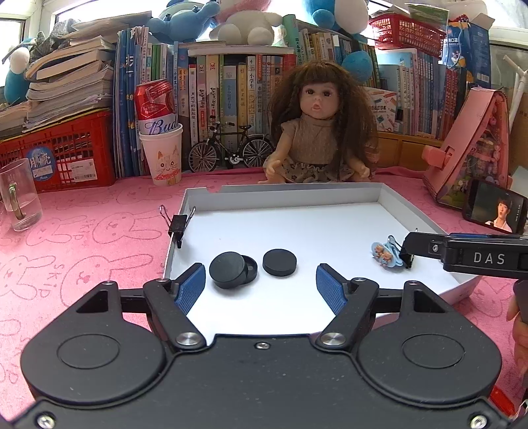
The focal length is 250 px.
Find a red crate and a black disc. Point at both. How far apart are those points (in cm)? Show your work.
Red crate: pixel (56, 155), depth ≈ 36.7 cm
Black disc: pixel (280, 262), depth ≈ 23.1 cm
Offset across the image ≈ 47.0 cm
Depth offset = 36.7 - 23.1 = 13.6 cm
Straight-line distance = sqrt(offset across the image^2 + depth offset^2) = sqrt(47.0^2 + 13.6^2) = 48.9 cm
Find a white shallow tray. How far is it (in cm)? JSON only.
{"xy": [379, 198], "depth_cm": 36.9}
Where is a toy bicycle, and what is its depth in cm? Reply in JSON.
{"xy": [231, 148], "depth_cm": 48.1}
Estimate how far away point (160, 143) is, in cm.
36.4
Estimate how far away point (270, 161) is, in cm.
38.6
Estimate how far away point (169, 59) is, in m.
0.381
